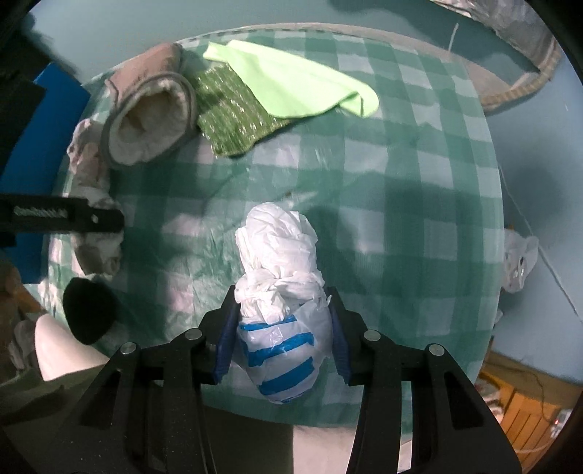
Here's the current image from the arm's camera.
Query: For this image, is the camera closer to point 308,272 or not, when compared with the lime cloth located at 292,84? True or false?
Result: true
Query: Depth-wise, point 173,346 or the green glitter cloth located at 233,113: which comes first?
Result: point 173,346
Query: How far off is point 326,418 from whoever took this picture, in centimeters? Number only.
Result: 13.7
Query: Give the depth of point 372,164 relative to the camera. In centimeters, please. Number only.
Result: 15.8
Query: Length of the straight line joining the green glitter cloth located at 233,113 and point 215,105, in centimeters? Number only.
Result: 2.1
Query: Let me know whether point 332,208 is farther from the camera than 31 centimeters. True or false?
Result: false
